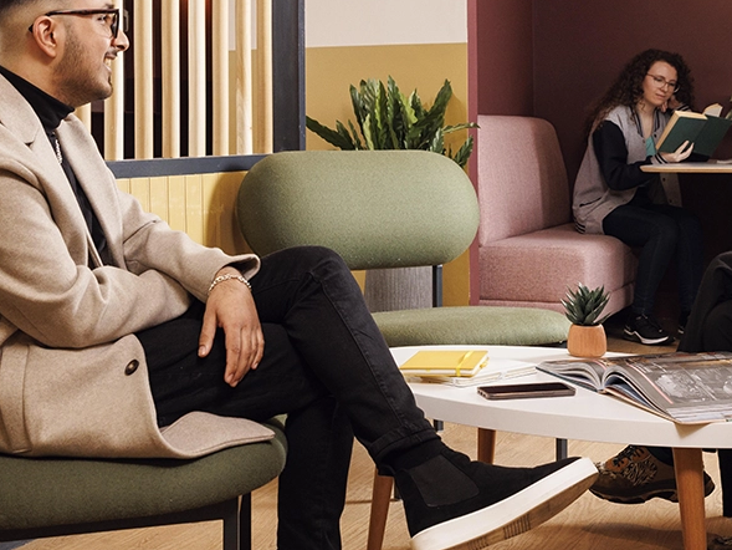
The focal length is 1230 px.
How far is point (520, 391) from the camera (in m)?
2.211
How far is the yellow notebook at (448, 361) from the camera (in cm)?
240.0
